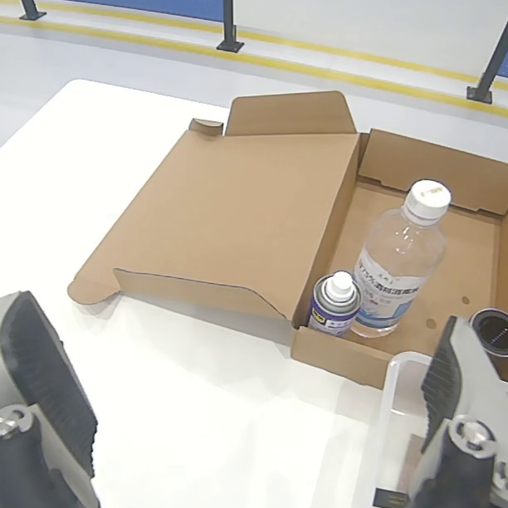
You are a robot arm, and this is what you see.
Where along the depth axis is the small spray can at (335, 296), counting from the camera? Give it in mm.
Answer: Close to 339 mm.
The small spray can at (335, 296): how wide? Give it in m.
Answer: Roughly 0.041 m.
